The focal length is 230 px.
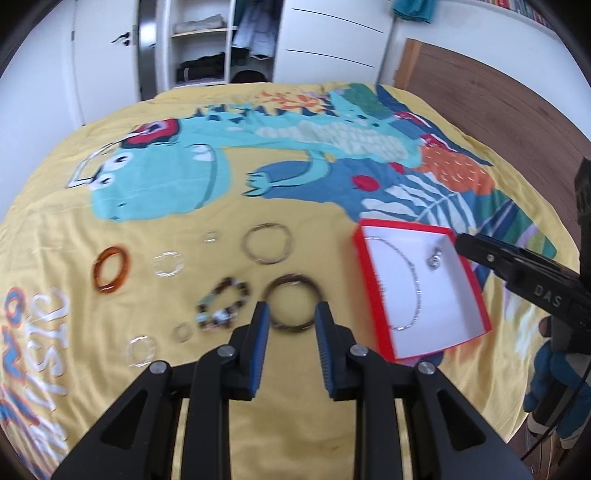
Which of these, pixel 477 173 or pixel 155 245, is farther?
pixel 477 173

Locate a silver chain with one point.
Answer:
(416, 284)

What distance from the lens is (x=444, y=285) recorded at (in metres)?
0.315

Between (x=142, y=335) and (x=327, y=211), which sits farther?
(x=327, y=211)

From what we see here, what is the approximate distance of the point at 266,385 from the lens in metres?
0.210

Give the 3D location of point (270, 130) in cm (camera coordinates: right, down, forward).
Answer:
(-5.9, -31.1, 54.1)

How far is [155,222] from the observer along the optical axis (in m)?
0.311

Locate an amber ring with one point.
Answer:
(110,271)

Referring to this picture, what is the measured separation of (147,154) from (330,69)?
4.261 ft

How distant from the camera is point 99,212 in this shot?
12.14 inches

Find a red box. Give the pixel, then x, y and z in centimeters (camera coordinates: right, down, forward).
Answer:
[477, 292], at (30.3, 7.2, 27.7)

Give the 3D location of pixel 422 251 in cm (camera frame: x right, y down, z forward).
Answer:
(22.6, 0.5, 35.1)

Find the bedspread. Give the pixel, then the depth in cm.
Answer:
(296, 207), 36.9 cm

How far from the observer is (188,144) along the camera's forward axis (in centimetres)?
46.8

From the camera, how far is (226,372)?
7.0 centimetres

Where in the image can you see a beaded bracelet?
(223, 308)

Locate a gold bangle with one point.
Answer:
[265, 246]

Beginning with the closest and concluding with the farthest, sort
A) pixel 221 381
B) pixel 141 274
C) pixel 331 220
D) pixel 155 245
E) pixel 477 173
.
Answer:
pixel 221 381
pixel 141 274
pixel 155 245
pixel 331 220
pixel 477 173

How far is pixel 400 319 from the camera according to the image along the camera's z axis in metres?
0.273

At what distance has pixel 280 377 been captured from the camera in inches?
8.56

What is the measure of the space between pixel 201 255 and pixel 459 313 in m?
0.410

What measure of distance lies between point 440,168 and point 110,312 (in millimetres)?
789

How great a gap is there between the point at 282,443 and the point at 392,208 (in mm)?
413
